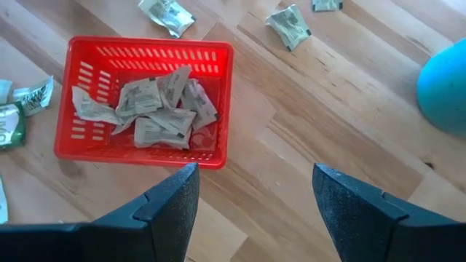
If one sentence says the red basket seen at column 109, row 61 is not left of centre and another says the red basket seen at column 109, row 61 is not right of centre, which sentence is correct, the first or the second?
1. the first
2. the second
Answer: 2
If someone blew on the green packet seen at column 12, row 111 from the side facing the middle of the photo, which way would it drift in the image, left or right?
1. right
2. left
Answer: 2
